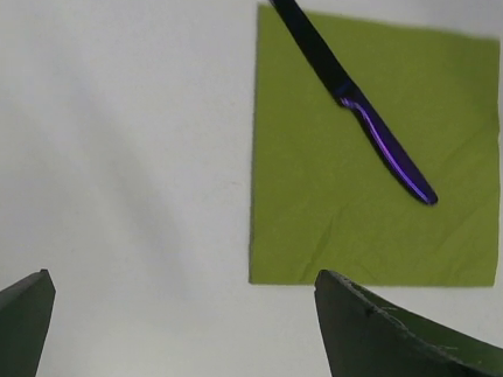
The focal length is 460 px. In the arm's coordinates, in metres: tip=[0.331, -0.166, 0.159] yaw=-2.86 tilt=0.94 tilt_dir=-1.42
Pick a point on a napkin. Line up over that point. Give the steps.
Napkin: pixel (329, 208)
Spot straight below the gripper: (141, 267)
Offset right in the image ≈ 0.134 m
Offset up in the image ≈ 0.040 m
Image right, in the arm's axes = (cos(yaw), sin(yaw)) = (cos(-2.86), sin(-2.86)) = (-0.961, -0.278)
Image up, in the arm's axes = (-sin(yaw), cos(yaw)) = (0.278, -0.961)
Move = offset right * image right + offset up * image up = 0.134 * (-0.961, -0.278) + 0.040 * (0.278, -0.961) = (-0.118, -0.076) m
Target = tip + move = (0.331, -0.166) + (-0.118, -0.076) = (0.213, -0.242) m
Distance to move = sqrt((-0.118)^2 + (-0.076)^2) = 0.140 m
Lined up already (within 0.02 m)? 0.140 >= 0.02, so no
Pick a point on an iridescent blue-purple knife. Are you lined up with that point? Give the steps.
Iridescent blue-purple knife: pixel (335, 78)
Spot straight below the gripper: (141, 267)
Offset right in the image ≈ 0.139 m
Offset up in the image ≈ 0.134 m
Image right, in the arm's axes = (cos(yaw), sin(yaw)) = (cos(-2.86), sin(-2.86)) = (-0.961, -0.278)
Image up, in the arm's axes = (-sin(yaw), cos(yaw)) = (0.278, -0.961)
Move = offset right * image right + offset up * image up = 0.139 * (-0.961, -0.278) + 0.134 * (0.278, -0.961) = (-0.096, -0.167) m
Target = tip + move = (0.331, -0.166) + (-0.096, -0.167) = (0.235, -0.333) m
Distance to move = sqrt((-0.096)^2 + (-0.167)^2) = 0.193 m
Lined up (within 0.02 m)? 0.193 >= 0.02, so no
